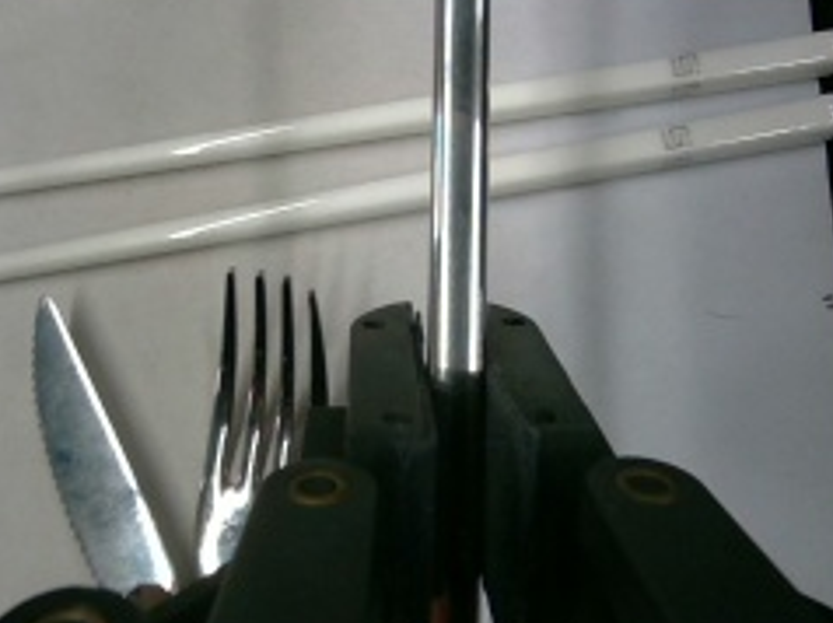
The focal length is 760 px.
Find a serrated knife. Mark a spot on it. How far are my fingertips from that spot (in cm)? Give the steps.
Where the fingertips would meet: pixel (438, 363), depth ≈ 11.4 cm
Serrated knife: pixel (92, 453), depth ≈ 14.5 cm
Forward = object depth - fingertip depth = 14.5 - 11.4 = 3.1 cm
Right of the fingertips ≈ -6.3 cm
Down from the fingertips ≈ 1.9 cm
Distance = √(forward² + right² + down²) = √(3.1² + (-6.3)² + 1.9²) = 7.3 cm
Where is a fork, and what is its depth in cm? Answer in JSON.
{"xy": [260, 400], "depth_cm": 14.9}
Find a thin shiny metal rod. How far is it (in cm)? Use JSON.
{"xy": [456, 117], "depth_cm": 9.2}
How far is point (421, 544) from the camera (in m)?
0.079
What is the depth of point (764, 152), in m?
0.147
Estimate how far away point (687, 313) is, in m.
0.144
